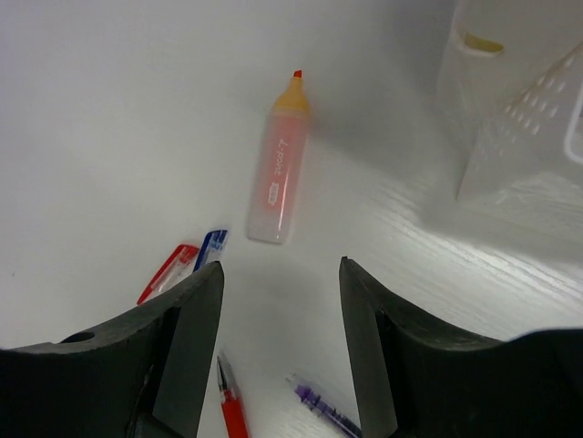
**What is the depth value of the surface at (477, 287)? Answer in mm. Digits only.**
197

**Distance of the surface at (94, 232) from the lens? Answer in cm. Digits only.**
22.8

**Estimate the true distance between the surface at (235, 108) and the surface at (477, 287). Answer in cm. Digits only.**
17.7

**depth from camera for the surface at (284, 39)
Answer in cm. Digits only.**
22.6

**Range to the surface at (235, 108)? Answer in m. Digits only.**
0.225

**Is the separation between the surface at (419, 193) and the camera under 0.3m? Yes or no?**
yes

